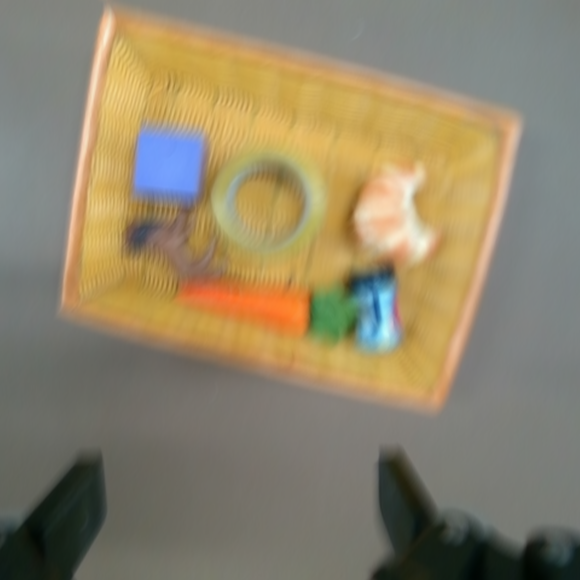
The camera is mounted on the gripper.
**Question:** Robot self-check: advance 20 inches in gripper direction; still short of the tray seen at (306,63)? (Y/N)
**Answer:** N

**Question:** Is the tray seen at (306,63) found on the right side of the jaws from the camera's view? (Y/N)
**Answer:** Y

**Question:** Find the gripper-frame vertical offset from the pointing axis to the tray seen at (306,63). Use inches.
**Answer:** up: 9.1 inches

